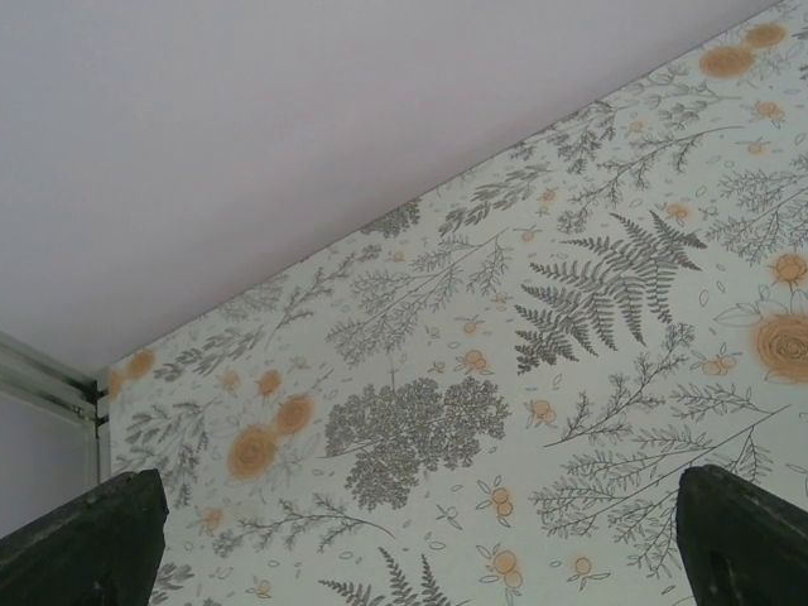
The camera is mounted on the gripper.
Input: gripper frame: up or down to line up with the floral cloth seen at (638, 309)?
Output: Shift down.
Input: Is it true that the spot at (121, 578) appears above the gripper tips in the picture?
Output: No.
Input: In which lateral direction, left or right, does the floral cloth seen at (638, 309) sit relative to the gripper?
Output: Right.
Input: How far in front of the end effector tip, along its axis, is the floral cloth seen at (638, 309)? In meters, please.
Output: The floral cloth seen at (638, 309): 0.258 m.
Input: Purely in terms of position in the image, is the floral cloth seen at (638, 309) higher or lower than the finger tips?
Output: The floral cloth seen at (638, 309) is higher in the image.
